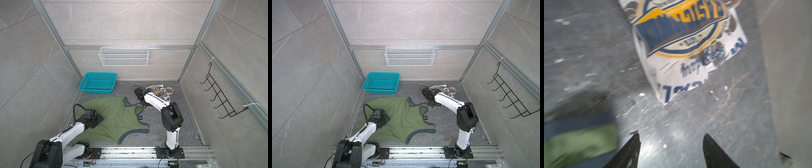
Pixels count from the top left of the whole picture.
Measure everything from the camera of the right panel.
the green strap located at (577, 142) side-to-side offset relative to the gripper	109mm to the left
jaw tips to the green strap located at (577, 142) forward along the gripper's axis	8mm
